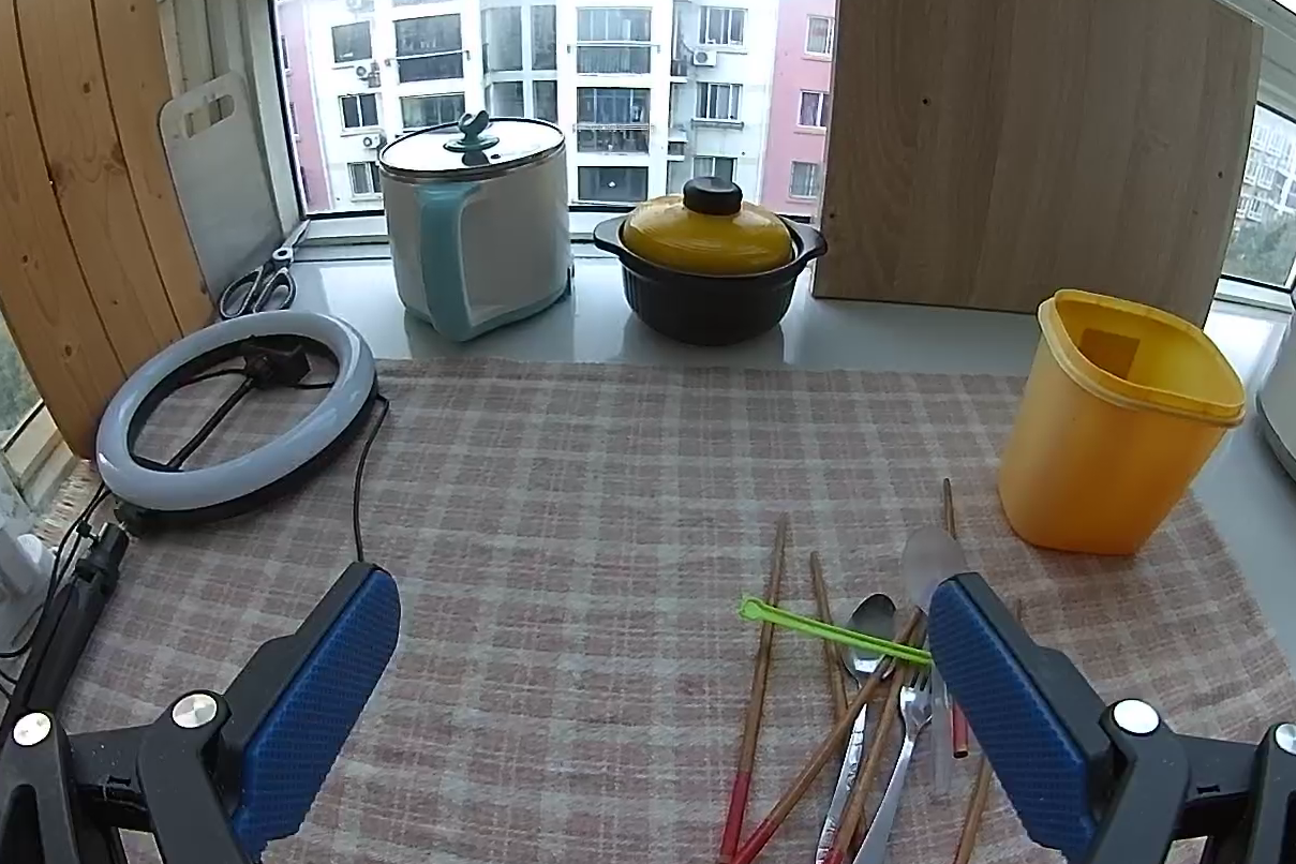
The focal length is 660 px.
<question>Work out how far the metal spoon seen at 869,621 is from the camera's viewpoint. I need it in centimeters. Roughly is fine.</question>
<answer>The metal spoon seen at 869,621 sits about 33 centimeters away.</answer>
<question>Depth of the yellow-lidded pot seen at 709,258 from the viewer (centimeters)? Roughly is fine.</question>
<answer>It's about 52 centimeters away.</answer>
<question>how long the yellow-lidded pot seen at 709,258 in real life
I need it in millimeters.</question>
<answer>I'd say 144 millimeters.</answer>
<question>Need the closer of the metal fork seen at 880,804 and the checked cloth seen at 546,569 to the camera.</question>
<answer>The metal fork is closer to the camera.</answer>
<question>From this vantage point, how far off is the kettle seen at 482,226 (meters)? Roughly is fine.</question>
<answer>Roughly 0.50 meters from the viewpoint.</answer>
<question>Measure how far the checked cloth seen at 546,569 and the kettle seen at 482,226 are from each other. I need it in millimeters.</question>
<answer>They're about 276 millimeters apart.</answer>
